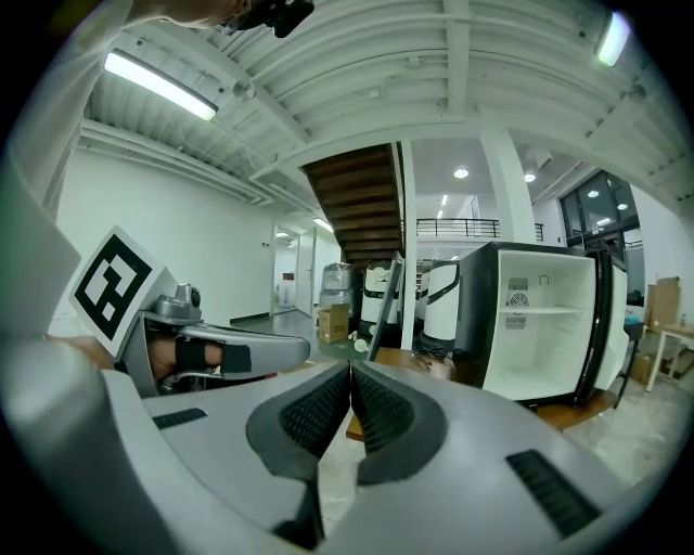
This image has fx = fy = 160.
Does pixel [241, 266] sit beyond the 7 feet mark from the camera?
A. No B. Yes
B
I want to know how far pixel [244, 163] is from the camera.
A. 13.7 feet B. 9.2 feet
B
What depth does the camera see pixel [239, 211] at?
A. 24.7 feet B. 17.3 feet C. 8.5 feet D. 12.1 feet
D
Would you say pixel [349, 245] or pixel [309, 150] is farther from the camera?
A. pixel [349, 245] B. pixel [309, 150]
A
